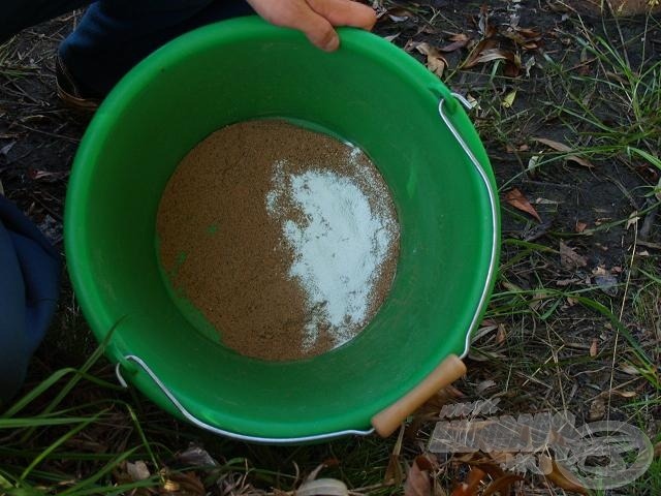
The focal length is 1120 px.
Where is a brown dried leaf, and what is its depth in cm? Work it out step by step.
Position in the image: (564, 150)
Edges: (533, 137), (593, 166)
Apparent size = √((593 - 533)² + (166 - 137)²) = 67 px
Physical size ≈ 6.0 cm
Depth = focal length × physical size / apparent size = 1120 × 6.0 / 67 = 100.3 cm
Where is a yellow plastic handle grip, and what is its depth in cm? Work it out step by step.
Position in the image: (418, 396)
Edges: (375, 430), (461, 361)
Apparent size = √((461 - 375)² + (430 - 361)²) = 110 px
Physical size ≈ 7.8 cm
Depth = focal length × physical size / apparent size = 1120 × 7.8 / 110 = 79.4 cm
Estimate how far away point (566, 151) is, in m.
1.006
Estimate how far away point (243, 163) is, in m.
0.979
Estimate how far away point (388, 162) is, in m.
0.977
